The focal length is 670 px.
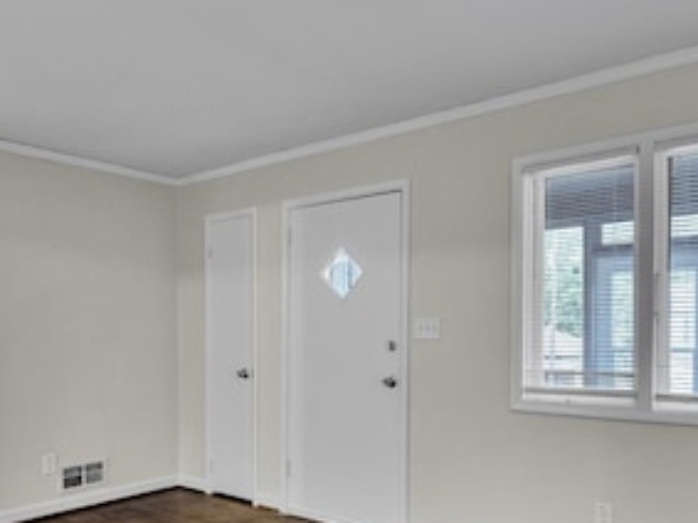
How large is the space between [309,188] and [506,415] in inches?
79.0

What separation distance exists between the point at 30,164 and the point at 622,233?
3722mm

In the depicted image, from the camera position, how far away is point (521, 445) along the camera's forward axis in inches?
133

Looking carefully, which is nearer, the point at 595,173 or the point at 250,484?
the point at 595,173

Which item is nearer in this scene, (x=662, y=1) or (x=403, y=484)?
(x=662, y=1)

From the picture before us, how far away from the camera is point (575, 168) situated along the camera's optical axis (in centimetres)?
338

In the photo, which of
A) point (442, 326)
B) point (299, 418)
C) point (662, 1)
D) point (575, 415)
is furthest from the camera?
point (299, 418)

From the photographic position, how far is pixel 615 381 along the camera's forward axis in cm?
314

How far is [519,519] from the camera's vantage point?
3.35 meters

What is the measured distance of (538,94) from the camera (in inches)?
138

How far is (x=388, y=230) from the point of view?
13.5 feet

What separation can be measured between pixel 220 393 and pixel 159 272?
1.07m

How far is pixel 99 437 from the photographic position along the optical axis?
4779 millimetres

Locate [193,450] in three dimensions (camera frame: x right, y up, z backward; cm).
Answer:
(-120, -149, -515)

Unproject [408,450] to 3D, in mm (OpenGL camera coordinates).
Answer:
(355, -1121, -3853)

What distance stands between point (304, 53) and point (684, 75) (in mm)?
1686

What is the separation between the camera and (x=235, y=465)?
4840 mm

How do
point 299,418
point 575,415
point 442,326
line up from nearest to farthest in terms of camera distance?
point 575,415 < point 442,326 < point 299,418

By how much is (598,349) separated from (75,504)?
362cm

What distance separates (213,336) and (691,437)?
11.1ft

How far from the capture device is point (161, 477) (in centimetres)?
511

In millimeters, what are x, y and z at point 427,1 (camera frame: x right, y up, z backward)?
(302, 955, -2633)
